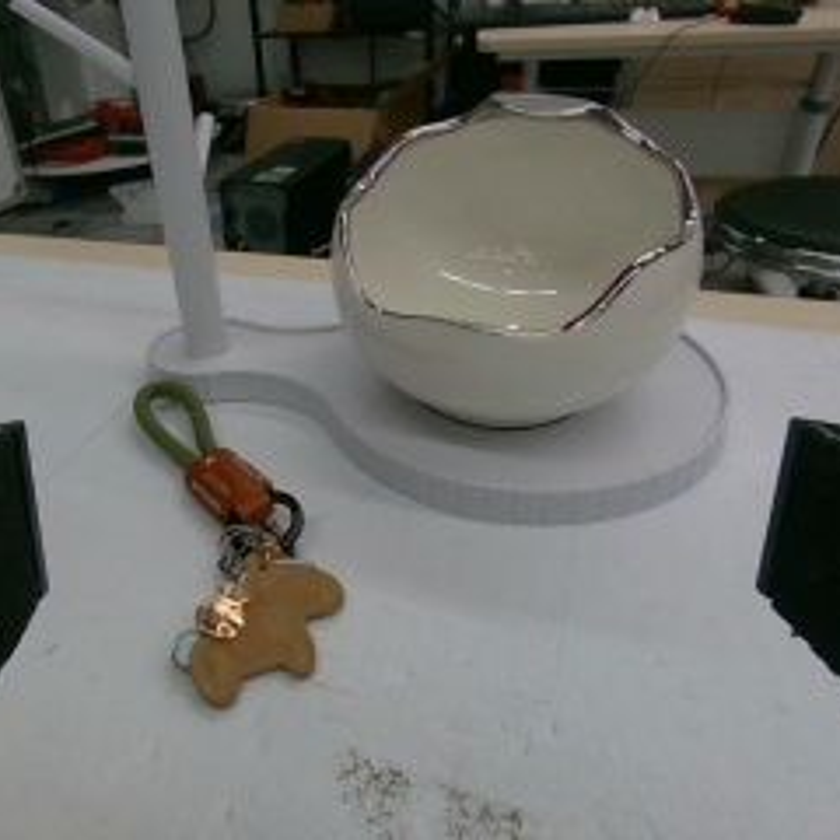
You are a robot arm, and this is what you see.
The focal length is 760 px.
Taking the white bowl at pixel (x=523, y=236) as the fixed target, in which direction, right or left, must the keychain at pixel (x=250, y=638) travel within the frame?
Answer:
Right.
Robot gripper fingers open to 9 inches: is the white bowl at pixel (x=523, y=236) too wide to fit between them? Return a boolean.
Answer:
False
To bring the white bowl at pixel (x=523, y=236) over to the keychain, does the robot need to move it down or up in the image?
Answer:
Down.
